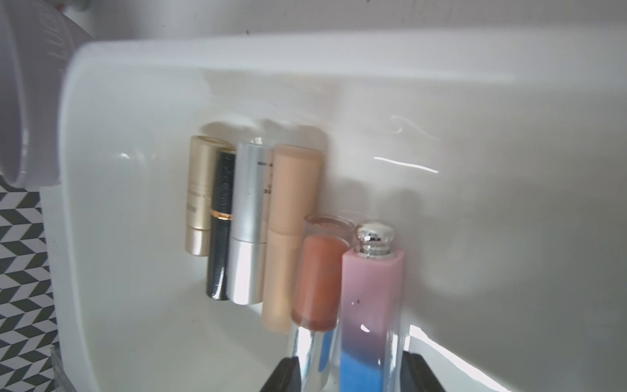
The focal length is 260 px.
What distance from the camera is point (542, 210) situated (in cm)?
7.5

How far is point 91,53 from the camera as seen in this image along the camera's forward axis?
9.3cm

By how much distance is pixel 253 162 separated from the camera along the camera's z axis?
0.12 meters

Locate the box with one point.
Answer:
[185, 57]

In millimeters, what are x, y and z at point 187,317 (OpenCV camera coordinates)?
(-85, 78, 177)

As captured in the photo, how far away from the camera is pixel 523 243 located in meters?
0.08

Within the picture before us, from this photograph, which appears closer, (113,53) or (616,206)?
(616,206)

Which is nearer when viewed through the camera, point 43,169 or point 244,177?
point 244,177

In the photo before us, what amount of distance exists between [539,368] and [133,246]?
0.638 ft

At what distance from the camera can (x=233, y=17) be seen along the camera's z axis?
14.6 cm

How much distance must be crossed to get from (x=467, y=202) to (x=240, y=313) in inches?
5.77

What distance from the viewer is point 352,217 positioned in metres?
0.12

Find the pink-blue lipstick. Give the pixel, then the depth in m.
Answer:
(368, 329), 0.087 m

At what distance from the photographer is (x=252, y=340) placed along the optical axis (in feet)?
0.54

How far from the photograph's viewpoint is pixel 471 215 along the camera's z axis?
0.287 feet

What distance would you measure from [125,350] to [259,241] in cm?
10.8

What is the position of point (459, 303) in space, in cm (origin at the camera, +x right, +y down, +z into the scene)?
(5.6, 3.9, 9.2)

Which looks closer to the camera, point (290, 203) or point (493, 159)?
point (493, 159)

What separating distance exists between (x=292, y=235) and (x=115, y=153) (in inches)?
3.68
